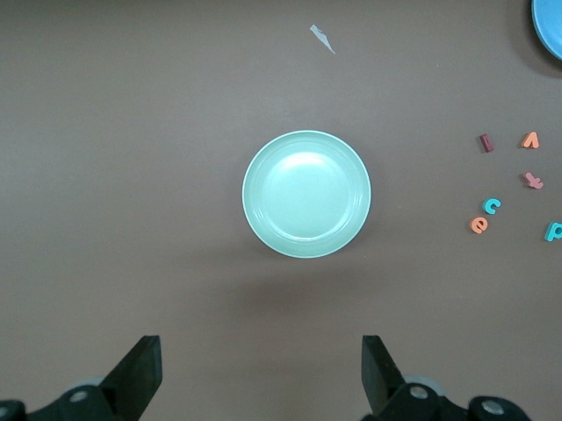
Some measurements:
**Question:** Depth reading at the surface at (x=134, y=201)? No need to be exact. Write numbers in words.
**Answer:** Twenty-two inches

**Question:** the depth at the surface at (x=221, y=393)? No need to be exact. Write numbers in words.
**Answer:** Twenty-three inches

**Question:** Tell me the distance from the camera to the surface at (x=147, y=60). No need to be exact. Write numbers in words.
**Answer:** Twenty-one inches

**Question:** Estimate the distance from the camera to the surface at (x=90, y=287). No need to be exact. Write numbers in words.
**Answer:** Twenty-two inches

